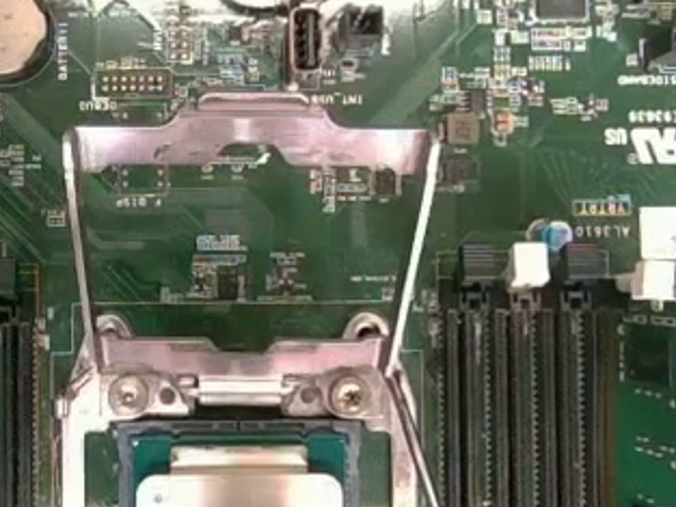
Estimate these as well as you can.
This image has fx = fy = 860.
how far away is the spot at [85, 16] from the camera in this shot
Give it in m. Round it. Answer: It's 0.18 metres away.
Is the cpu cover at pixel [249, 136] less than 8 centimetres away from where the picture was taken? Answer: no
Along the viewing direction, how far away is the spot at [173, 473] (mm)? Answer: The spot at [173, 473] sits about 174 millimetres away.
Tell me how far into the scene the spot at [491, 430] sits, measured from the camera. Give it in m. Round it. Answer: I'd estimate 0.19 metres.
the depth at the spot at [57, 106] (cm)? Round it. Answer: About 18 centimetres.
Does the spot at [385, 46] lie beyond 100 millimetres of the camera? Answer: yes
